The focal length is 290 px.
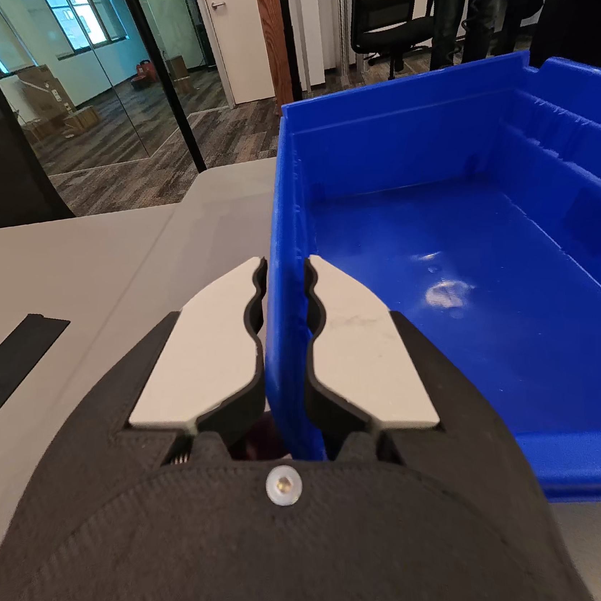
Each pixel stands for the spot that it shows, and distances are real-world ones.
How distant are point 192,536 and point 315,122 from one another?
1.033 ft

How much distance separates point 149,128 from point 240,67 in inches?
51.52

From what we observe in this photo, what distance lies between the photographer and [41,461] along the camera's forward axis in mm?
55

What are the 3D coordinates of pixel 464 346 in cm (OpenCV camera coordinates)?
(10.3, 2.8, 19.1)

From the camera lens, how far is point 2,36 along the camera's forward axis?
147.21 inches

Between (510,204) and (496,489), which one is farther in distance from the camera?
(510,204)

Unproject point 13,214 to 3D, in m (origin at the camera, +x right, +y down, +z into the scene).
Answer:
(-0.739, -0.222, 0.695)

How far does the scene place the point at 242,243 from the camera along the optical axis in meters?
0.30

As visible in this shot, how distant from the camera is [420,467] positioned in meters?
0.06

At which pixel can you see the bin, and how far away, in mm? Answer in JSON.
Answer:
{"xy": [464, 274], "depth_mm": 230}

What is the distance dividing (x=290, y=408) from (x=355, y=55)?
4521mm

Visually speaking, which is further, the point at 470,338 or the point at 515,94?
the point at 515,94

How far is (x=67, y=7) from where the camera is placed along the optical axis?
3844mm

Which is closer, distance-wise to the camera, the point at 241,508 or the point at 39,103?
the point at 241,508

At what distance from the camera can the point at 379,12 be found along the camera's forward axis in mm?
2009

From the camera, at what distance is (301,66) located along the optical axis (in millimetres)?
3069

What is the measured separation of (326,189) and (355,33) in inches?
98.46

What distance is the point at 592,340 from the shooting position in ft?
0.59

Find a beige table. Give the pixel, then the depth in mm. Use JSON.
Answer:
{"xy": [90, 274], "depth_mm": 391}
